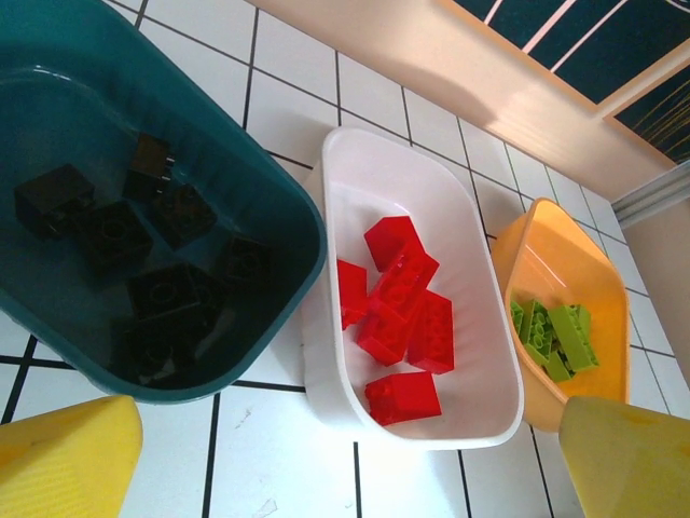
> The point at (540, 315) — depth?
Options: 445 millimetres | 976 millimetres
445 millimetres
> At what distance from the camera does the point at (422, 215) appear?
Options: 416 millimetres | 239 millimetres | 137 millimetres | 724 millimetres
416 millimetres
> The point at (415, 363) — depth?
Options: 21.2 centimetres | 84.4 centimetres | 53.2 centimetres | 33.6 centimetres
33.6 centimetres
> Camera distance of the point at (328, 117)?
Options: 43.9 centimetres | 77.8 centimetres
43.9 centimetres
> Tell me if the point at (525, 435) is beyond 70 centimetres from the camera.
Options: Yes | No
No
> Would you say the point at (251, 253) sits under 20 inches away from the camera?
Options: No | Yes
Yes
